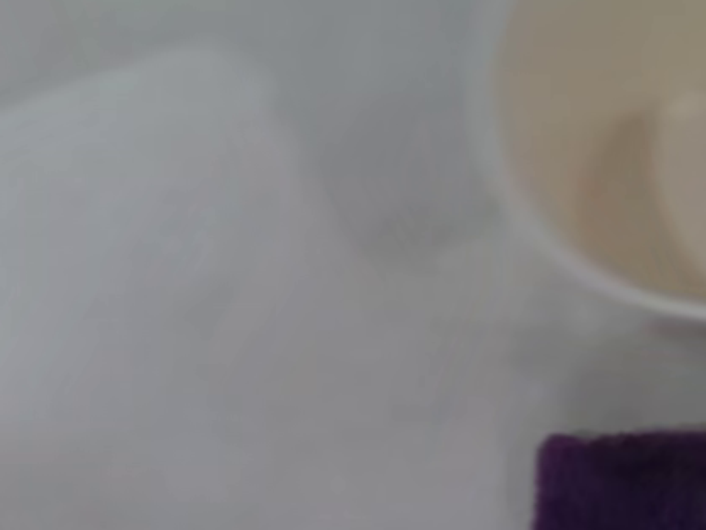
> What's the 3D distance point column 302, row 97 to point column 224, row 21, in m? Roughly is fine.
0.04 metres
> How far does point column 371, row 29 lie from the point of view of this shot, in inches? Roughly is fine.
11 inches
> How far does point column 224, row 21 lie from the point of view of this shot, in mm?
302 millimetres
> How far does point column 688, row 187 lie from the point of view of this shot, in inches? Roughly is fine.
10 inches
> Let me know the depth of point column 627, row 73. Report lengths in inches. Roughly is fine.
9 inches
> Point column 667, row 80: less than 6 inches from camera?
No
